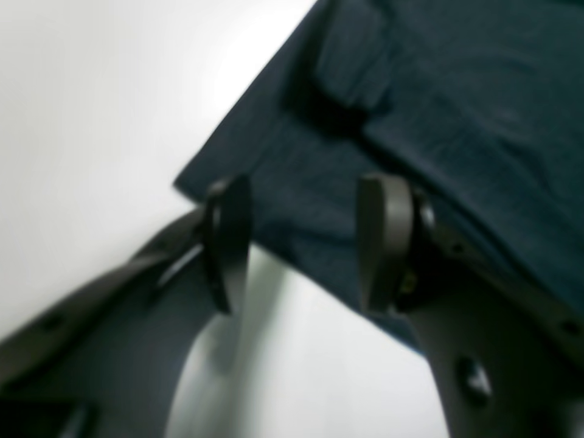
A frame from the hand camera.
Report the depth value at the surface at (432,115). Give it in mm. 179 millimeters.
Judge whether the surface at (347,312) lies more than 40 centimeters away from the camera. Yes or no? No.
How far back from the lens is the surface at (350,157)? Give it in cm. 16.3 centimeters.
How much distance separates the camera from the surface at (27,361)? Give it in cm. 4.9 centimeters.
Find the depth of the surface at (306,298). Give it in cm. 15.5 centimeters.
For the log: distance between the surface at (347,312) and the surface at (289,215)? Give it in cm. 5.7 centimeters.
